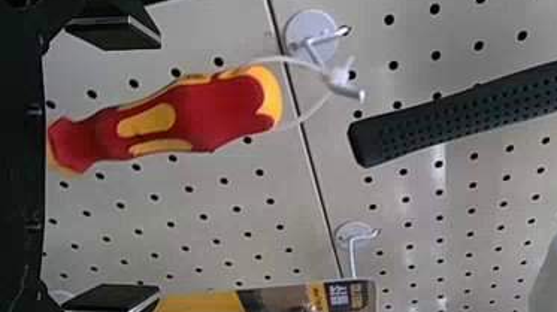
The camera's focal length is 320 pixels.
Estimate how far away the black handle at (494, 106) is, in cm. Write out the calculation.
Actual span: about 2.2 cm
Opposite edges: (487, 82), (500, 126)
Span in pixels = sqrt((500 - 487)^2 + (126 - 82)^2) = 46 px
Distance from the camera = focal length * actual span / span in pixels = 320 * 2.2 / 46 = 15.3 cm
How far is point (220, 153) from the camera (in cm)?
24.3
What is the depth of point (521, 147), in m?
0.26
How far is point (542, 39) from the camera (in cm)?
21.8
